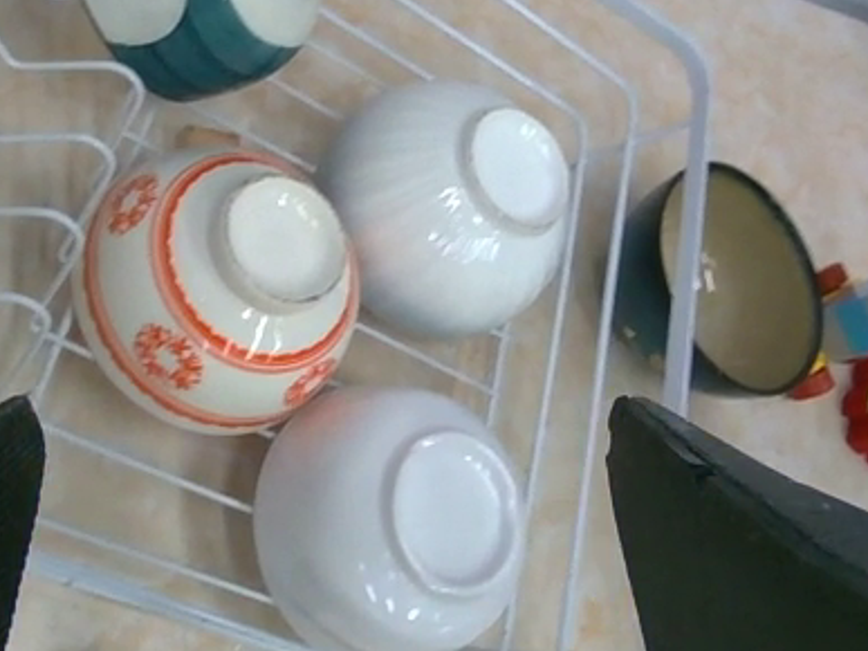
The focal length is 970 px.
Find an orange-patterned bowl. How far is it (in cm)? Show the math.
Position in the image: (214, 301)
Edges: (188, 429), (248, 151)
Apparent size = √((248 − 188)² + (429 − 151)²) = 284 px
Real size ≈ 10.3 cm
Distance from the camera = focal length × real size ÷ apparent size = 970 × 10.3 ÷ 284 = 35.2 cm
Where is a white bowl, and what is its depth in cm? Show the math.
Position in the image: (384, 481)
Edges: (253, 521), (520, 532)
Apparent size = √((520 − 253)² + (532 − 521)²) = 267 px
Real size ≈ 9.8 cm
Distance from the camera = focal length × real size ÷ apparent size = 970 × 9.8 ÷ 267 = 35.6 cm
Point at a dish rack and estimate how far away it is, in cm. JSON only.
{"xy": [146, 497], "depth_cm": 37.2}
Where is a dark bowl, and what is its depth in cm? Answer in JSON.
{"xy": [761, 308], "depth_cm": 53.2}
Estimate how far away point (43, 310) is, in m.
0.369
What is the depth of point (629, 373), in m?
0.524
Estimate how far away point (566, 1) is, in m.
0.590
